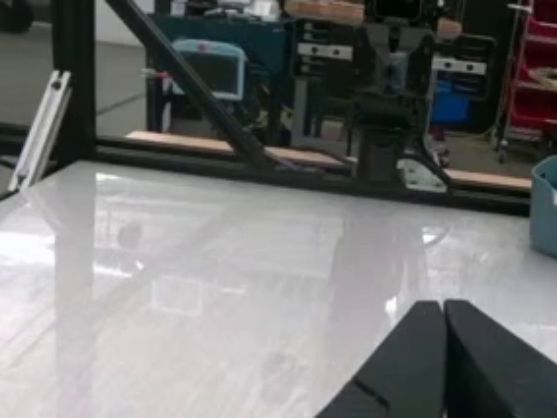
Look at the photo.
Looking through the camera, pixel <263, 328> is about 44 centimeters away.
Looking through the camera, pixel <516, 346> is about 8 centimeters away.
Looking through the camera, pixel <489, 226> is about 67 centimeters away.
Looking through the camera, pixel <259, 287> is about 49 centimeters away.
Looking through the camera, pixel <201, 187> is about 72 centimeters away.
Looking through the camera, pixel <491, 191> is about 74 centimeters away.
